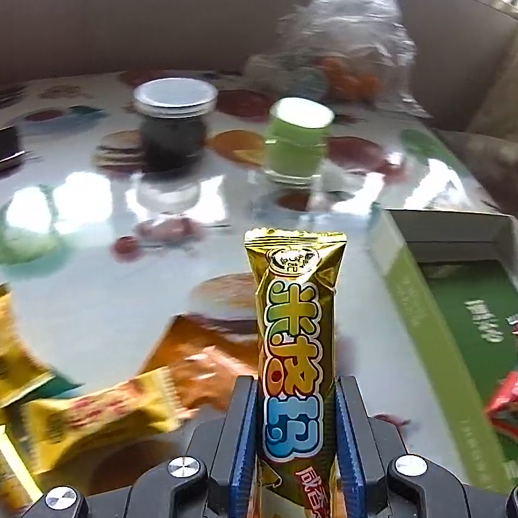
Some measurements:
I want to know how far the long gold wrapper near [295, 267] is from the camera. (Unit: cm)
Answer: Approximately 12.8 cm
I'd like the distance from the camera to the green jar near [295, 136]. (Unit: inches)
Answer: Approximately 12.5 in
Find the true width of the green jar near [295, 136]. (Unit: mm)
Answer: Approximately 53 mm
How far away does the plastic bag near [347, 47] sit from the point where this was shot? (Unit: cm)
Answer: Approximately 42.7 cm
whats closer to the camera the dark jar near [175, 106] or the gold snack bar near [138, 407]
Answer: The gold snack bar
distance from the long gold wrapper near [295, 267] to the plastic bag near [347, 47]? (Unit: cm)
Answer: Approximately 41.7 cm
